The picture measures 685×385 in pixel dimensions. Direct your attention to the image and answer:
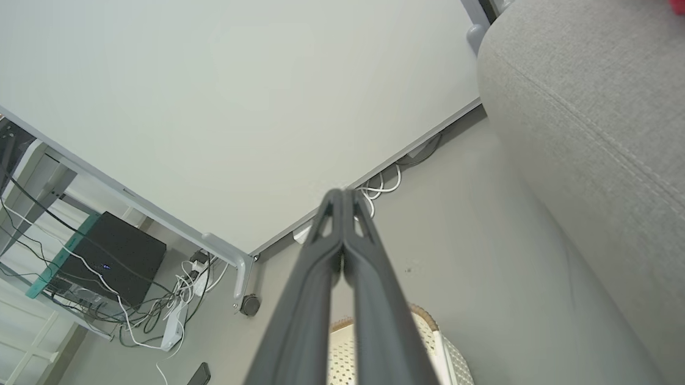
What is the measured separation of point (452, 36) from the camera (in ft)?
2.066

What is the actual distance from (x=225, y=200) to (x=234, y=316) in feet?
1.380

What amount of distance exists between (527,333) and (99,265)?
2.023 m

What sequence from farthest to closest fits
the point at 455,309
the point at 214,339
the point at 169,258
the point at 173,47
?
the point at 169,258
the point at 214,339
the point at 173,47
the point at 455,309

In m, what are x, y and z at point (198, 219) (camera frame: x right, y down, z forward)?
(-0.448, 0.083, 0.925)

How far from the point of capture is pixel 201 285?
1307mm

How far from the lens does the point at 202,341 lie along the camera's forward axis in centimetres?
106.0

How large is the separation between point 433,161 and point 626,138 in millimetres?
635

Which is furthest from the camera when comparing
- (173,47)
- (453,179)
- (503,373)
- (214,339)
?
(214,339)

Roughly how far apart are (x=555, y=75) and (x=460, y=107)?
506 mm

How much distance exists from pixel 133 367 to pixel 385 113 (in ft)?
4.996

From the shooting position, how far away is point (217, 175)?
2.702 ft

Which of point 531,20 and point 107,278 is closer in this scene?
point 531,20

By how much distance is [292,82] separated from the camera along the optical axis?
2.205 feet

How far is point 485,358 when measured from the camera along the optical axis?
463mm

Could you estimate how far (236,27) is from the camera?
593 millimetres

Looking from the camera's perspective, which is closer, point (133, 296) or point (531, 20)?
point (531, 20)

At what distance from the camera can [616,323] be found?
380mm

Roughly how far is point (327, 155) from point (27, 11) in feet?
2.282

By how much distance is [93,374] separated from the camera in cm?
157.6

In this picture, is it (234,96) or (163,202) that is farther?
(163,202)

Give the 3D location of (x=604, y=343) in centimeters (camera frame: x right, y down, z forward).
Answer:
(34.6, 20.1, 37.7)

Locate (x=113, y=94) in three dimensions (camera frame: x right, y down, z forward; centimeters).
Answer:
(-52.6, -22.6, 66.4)
